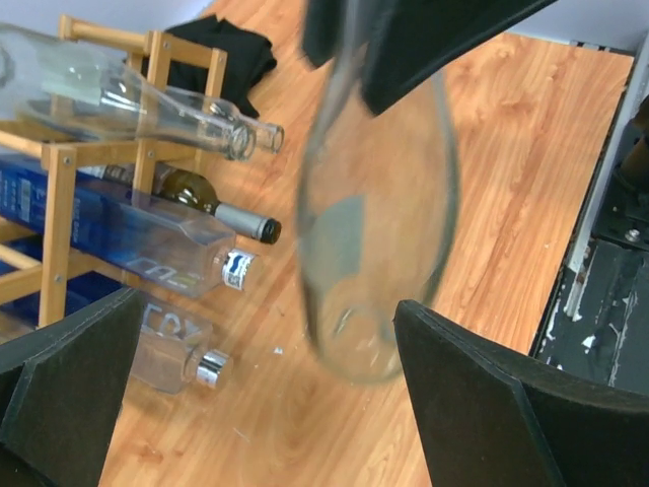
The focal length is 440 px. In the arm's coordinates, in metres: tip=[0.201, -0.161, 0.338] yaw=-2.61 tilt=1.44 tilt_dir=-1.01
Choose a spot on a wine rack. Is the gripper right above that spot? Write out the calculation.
Wine rack: at (65, 154)
Going straight down, the gripper lands at: (326, 446)
Offset right in the image ≈ -0.182 m
Offset up in the image ≈ 0.179 m
Image right, in the arm's axes = (cos(yaw), sin(yaw)) = (cos(-2.61), sin(-2.61)) = (-0.862, -0.507)
Image up, in the arm's axes = (-sin(yaw), cos(yaw)) = (0.507, -0.862)
Move = offset right * image right + offset up * image up = -0.182 * (-0.862, -0.507) + 0.179 * (0.507, -0.862) = (0.248, -0.062) m
Target = tip + move = (0.201, -0.161) + (0.248, -0.062) = (0.449, -0.223) m
Length of the move = sqrt(0.248^2 + (-0.062)^2) = 0.256 m
Lined up (within 0.02 m)? 0.256 >= 0.02, so no
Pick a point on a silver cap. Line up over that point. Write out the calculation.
Silver cap: at (214, 360)
Going straight down, the gripper lands at: (326, 446)
Offset right in the image ≈ -0.092 m
Offset up in the image ≈ 0.060 m
Image right, in the arm's axes = (cos(yaw), sin(yaw)) = (cos(-2.61), sin(-2.61)) = (-0.862, -0.507)
Image up, in the arm's axes = (-sin(yaw), cos(yaw)) = (0.507, -0.862)
Move = offset right * image right + offset up * image up = -0.092 * (-0.862, -0.507) + 0.060 * (0.507, -0.862) = (0.110, -0.005) m
Target = tip + move = (0.201, -0.161) + (0.110, -0.005) = (0.311, -0.166) m
Length of the move = sqrt(0.110^2 + (-0.005)^2) = 0.110 m
Lined up before moving (within 0.02 m)? 0.110 >= 0.02, so no
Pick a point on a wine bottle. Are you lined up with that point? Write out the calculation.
Wine bottle: at (44, 78)
Going straight down, the gripper lands at: (326, 446)
Offset right in the image ≈ -0.216 m
Offset up in the image ≈ 0.259 m
Image right, in the arm's axes = (cos(yaw), sin(yaw)) = (cos(-2.61), sin(-2.61)) = (-0.862, -0.507)
Image up, in the arm's axes = (-sin(yaw), cos(yaw)) = (0.507, -0.862)
Move = offset right * image right + offset up * image up = -0.216 * (-0.862, -0.507) + 0.259 * (0.507, -0.862) = (0.318, -0.114) m
Target = tip + move = (0.201, -0.161) + (0.318, -0.114) = (0.519, -0.275) m
Length of the move = sqrt(0.318^2 + (-0.114)^2) = 0.338 m
Lined up (within 0.02 m)? 0.338 >= 0.02, so no
